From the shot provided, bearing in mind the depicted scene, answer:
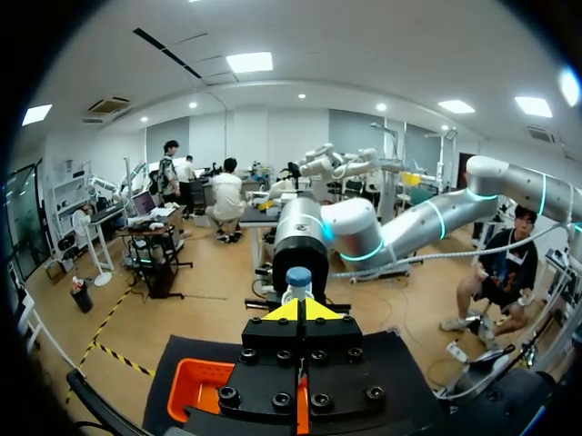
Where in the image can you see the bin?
(195,386)

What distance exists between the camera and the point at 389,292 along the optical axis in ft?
5.662

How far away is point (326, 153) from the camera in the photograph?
7.314 feet

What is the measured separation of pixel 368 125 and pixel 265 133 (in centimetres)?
281.5

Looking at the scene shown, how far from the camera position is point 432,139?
4761 millimetres

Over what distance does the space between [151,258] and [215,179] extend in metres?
1.504

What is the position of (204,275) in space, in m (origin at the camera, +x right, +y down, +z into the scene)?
(-1.079, 0.540, 1.930)

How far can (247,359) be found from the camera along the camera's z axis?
6.8 centimetres

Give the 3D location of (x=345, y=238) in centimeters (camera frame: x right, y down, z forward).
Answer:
(8.3, 2.0, 35.3)

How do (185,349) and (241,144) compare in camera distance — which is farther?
(241,144)

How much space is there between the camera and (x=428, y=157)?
4.958 m

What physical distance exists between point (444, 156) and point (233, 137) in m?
6.449

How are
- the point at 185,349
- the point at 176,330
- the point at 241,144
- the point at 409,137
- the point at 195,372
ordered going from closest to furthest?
1. the point at 195,372
2. the point at 185,349
3. the point at 176,330
4. the point at 241,144
5. the point at 409,137

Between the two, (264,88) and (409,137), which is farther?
(409,137)

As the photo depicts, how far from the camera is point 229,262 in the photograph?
2.228 m

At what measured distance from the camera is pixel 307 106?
4.186 m

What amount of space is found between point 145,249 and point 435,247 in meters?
4.176

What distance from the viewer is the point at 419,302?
60.87 inches
